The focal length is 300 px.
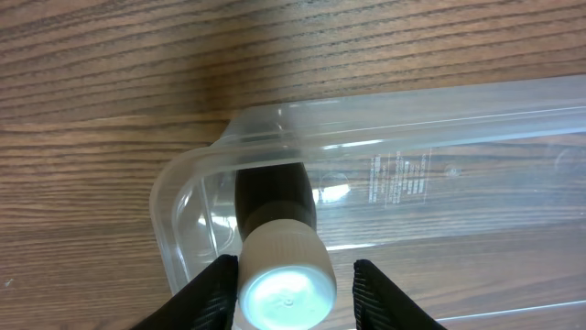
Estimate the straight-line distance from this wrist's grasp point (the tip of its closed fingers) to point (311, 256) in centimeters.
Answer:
1.4

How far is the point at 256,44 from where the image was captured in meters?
0.16

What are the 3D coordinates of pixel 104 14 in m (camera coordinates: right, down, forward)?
(-0.098, -0.079, 0.152)

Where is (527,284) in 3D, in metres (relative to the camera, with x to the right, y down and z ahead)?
(0.208, 0.106, 0.262)

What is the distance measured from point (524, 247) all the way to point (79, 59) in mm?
342

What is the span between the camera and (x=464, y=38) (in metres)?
0.17

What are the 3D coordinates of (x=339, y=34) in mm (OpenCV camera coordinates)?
(25, -73, 166)

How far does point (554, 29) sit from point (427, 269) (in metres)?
0.19

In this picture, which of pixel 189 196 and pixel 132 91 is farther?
pixel 189 196

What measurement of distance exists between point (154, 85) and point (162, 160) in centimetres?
4.7

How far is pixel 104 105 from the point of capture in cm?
17.1

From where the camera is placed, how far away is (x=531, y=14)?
0.556 ft

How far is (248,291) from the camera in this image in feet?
0.27

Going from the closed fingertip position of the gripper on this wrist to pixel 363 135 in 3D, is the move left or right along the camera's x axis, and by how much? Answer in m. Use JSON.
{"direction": "right", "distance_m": 0.045}

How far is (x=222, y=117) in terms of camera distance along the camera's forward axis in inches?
7.06

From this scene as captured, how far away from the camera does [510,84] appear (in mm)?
186

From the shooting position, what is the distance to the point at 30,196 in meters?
0.19

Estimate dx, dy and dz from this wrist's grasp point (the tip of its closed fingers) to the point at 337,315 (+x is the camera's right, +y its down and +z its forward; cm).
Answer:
(3.8, 9.7, 16.2)

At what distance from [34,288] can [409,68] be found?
11.99 inches

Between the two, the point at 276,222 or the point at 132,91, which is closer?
the point at 276,222

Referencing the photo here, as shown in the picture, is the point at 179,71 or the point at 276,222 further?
the point at 179,71

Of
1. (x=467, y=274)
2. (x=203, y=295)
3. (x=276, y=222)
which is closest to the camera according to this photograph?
(x=203, y=295)

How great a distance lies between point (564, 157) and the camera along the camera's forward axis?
0.692 ft

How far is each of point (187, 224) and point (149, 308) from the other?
8.9 cm

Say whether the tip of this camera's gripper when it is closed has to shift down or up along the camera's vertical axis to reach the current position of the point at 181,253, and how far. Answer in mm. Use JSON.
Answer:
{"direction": "down", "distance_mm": 30}

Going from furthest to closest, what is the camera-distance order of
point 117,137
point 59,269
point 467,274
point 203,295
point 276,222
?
point 467,274
point 59,269
point 117,137
point 276,222
point 203,295

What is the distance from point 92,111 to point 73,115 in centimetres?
1.2
